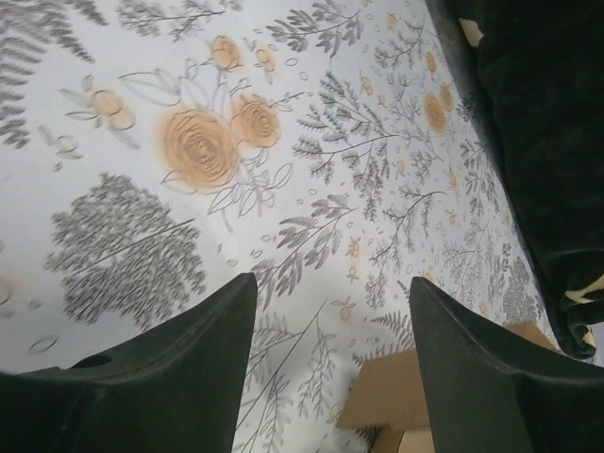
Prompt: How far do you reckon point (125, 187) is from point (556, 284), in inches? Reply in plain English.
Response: Straight-line distance, point (125, 187) to point (556, 284): 21.3 in.

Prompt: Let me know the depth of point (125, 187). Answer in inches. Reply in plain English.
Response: In this image, the depth of point (125, 187) is roughly 6.8 in.

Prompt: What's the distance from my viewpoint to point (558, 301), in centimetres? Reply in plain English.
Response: The camera sees point (558, 301) at a depth of 52.0 cm.

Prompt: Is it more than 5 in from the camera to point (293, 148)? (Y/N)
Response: Y.

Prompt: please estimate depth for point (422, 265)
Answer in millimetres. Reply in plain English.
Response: Relative to the camera, point (422, 265) sits at a depth of 321 mm.

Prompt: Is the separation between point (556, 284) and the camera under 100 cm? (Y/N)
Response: Y.

